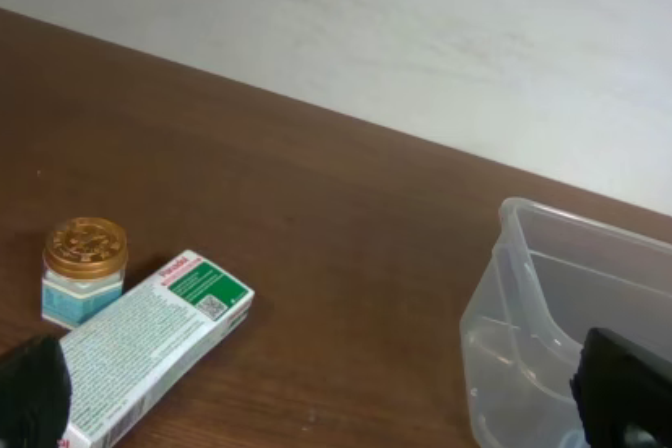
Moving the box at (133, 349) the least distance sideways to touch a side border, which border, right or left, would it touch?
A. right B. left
B. left
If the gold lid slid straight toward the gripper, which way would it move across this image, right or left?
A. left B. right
B. right
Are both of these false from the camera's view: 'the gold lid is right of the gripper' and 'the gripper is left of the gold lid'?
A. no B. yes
B. yes
